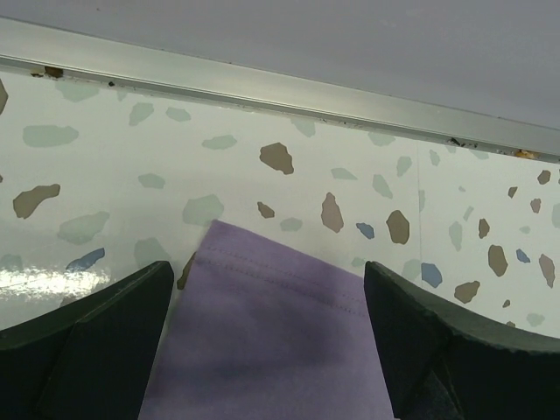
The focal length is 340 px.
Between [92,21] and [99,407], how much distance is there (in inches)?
6.52

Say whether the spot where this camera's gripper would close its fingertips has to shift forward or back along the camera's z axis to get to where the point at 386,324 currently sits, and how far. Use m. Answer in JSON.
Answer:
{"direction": "back", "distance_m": 0.030}

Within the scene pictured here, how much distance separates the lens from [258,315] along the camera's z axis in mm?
160

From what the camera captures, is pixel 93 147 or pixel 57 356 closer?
pixel 57 356

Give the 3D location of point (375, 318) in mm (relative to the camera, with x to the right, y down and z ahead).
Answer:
(35, 41, 130)

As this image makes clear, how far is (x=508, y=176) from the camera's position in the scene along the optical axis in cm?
21.9

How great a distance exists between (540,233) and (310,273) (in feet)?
0.530

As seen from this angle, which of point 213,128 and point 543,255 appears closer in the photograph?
point 213,128

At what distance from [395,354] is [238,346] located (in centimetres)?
7.6

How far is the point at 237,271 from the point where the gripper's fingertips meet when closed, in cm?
1.9

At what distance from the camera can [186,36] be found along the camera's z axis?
17.0 cm

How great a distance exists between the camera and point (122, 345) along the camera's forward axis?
101 mm

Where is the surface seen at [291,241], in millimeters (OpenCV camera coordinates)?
(3, 15, 171)

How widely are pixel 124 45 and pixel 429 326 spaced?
185 millimetres

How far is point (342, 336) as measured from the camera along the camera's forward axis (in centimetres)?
17.0

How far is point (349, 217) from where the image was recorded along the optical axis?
0.598ft

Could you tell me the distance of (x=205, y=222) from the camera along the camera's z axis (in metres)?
0.161

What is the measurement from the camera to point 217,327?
154 millimetres

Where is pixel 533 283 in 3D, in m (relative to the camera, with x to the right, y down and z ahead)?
(0.154, 0.044, 0.210)

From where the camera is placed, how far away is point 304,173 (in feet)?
0.589

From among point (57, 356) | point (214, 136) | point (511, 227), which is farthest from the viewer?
point (511, 227)

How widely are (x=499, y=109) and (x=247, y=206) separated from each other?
0.191 meters

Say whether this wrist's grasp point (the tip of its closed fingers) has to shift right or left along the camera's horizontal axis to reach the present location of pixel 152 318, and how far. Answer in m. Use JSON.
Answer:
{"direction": "left", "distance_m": 0.041}

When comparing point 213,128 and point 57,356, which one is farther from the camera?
point 213,128

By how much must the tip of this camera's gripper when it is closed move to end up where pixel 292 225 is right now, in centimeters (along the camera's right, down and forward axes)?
(1.2, -1.8, 2.5)

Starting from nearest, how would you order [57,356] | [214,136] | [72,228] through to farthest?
[57,356], [72,228], [214,136]

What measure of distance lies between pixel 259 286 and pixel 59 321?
91 mm
